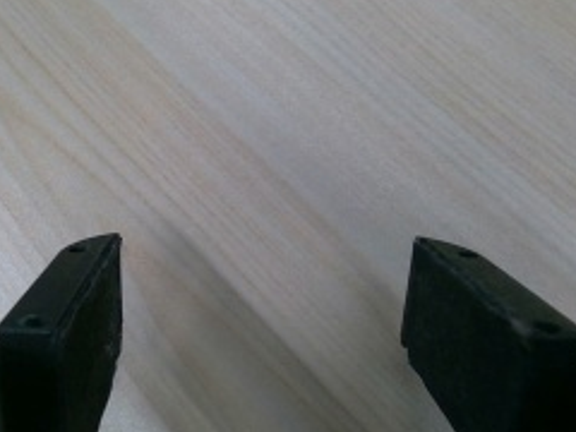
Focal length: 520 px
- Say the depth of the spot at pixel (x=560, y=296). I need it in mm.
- Looking through the camera, the spot at pixel (x=560, y=296) is about 122 millimetres away.
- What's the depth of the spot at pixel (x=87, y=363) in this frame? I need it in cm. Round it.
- The spot at pixel (x=87, y=363) appears at a camera distance of 7 centimetres.
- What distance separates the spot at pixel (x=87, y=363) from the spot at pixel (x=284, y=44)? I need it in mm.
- From the spot at pixel (x=87, y=363) to the spot at pixel (x=284, y=44) it is 96 millimetres.
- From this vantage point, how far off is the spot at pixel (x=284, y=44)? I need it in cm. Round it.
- The distance from the camera to the spot at pixel (x=284, y=44) is 14 centimetres.
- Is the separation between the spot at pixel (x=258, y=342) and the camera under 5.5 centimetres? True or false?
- false
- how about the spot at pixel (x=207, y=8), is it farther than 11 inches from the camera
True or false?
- false
